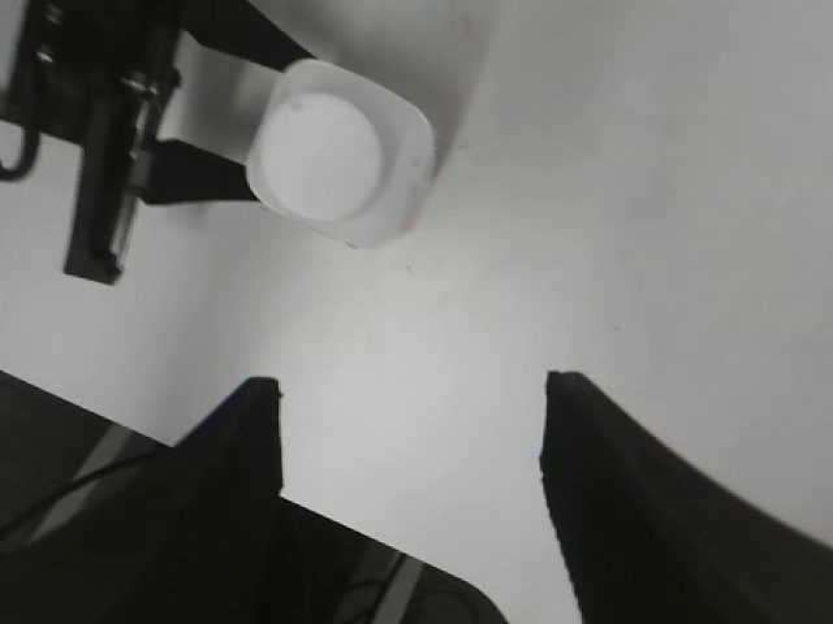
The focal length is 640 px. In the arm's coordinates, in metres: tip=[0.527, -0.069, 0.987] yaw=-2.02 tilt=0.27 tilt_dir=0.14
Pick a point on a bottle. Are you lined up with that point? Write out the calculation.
Bottle: pixel (341, 156)
Where the gripper would land: (467, 256)
Gap right in the picture: about -0.033 m
Gap up in the picture: about 0.050 m
Picture right, in the arm's axes = (cos(yaw), sin(yaw)) = (cos(-2.02), sin(-2.02)) = (-0.434, -0.901)
Picture up, in the arm's axes = (-sin(yaw), cos(yaw)) = (0.901, -0.434)
Move = gap right * picture right + gap up * picture up = -0.033 * (-0.434, -0.901) + 0.050 * (0.901, -0.434) = (0.059, 0.008) m
Target = tip + move = (0.527, -0.069) + (0.059, 0.008) = (0.586, -0.061) m
Distance to move = sqrt(0.059^2 + 0.008^2) = 0.060 m
Lined up (within 0.02 m)? 0.060 >= 0.02, so no
